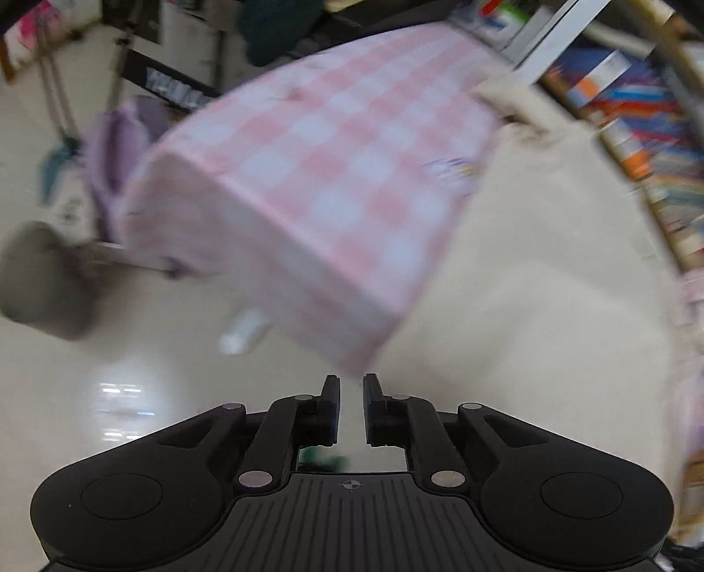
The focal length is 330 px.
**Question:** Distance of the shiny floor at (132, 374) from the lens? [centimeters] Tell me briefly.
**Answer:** Looks like 78.6 centimeters.

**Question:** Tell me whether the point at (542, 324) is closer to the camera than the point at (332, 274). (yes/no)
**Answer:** No.

